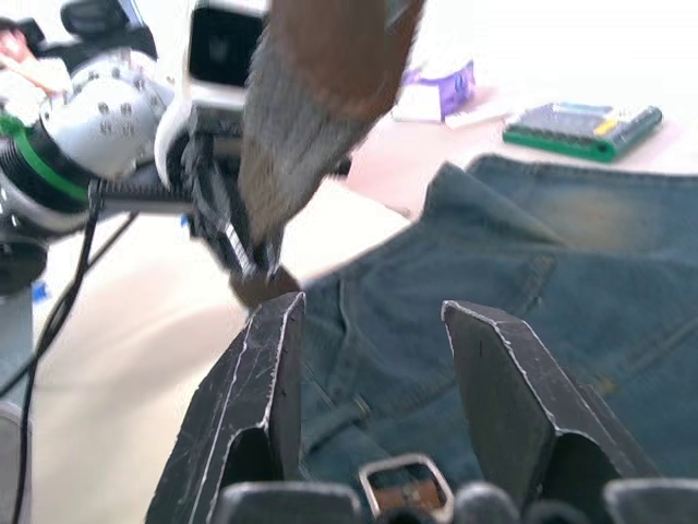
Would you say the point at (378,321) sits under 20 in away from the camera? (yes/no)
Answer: yes
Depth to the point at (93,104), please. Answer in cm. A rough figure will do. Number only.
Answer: 25
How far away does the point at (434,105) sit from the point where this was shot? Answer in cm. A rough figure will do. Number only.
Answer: 64
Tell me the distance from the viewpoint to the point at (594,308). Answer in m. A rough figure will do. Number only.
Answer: 0.30
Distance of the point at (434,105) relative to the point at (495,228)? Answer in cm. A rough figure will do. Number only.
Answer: 31
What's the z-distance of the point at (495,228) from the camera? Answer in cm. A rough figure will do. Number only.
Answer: 40
